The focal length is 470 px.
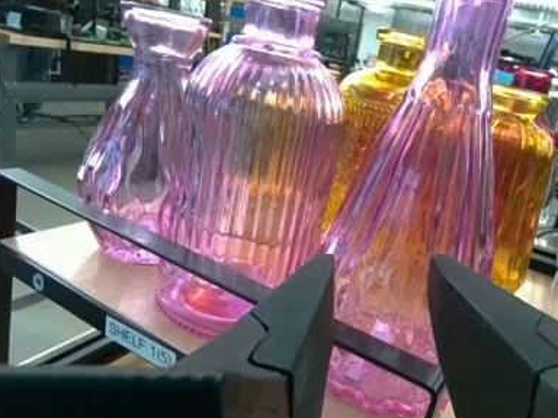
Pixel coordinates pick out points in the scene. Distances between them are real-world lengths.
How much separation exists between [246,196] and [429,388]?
0.09m

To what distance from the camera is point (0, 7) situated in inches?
128.92

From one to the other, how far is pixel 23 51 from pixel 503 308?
3.75 meters

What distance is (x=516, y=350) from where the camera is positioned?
6.1cm

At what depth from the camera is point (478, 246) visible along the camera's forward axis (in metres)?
0.16

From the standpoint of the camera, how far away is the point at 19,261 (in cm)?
21.6

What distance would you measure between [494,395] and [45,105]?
13.661 ft

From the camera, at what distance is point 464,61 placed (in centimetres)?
15.1

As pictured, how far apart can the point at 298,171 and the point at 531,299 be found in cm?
54.0

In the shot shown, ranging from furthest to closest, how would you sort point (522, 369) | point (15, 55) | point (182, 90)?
point (15, 55) → point (182, 90) → point (522, 369)

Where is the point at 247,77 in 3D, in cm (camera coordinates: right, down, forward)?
(-1.0, -4.4, 15.9)

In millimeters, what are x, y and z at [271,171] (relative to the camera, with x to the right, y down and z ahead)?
(-2, -13, 166)

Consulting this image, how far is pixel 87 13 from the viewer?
143.02 inches

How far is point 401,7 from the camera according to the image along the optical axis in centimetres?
526.9

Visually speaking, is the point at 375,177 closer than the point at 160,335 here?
Yes

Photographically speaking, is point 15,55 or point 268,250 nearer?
point 268,250

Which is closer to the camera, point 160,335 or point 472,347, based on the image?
point 472,347

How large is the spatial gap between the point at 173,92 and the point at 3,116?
3.50 meters

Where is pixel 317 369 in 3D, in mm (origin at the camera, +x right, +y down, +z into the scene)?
(7, 27, 81)

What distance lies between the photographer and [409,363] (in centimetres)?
12.8

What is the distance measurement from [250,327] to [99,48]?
3.68 metres

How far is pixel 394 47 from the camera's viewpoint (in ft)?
0.79

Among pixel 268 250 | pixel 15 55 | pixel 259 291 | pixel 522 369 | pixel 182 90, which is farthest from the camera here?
pixel 15 55
